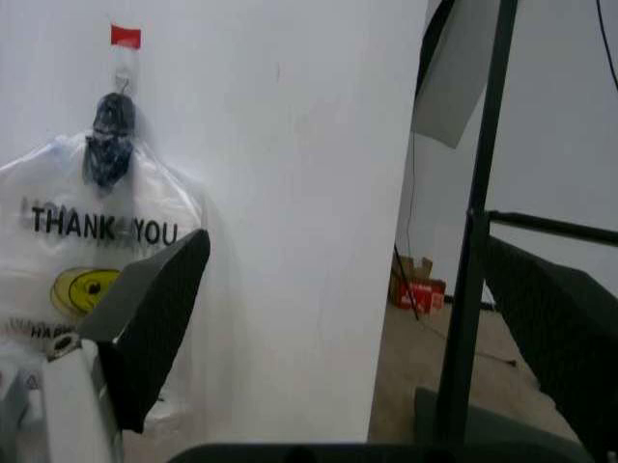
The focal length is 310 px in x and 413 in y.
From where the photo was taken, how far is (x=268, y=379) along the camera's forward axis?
0.594 meters

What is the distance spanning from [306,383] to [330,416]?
7.0cm

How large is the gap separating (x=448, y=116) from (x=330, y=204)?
59.91 inches

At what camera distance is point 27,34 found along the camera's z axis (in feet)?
1.746

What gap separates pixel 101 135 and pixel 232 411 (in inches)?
16.92

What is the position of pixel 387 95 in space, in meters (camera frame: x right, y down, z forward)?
(0.149, -0.189, 0.567)

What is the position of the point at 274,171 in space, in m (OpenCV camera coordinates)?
(-0.056, -0.085, 0.566)

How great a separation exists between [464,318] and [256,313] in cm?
58.7

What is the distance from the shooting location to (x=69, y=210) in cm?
51.0

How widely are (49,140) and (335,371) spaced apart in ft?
1.978

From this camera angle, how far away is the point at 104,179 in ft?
1.671

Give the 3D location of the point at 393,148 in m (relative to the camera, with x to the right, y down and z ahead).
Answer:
(0.161, -0.118, 0.574)

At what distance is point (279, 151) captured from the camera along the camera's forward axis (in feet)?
1.852

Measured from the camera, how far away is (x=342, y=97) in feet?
1.848

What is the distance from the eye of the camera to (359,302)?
59.3cm

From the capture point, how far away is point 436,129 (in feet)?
6.210

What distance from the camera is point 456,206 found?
2.229m

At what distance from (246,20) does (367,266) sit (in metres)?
0.395
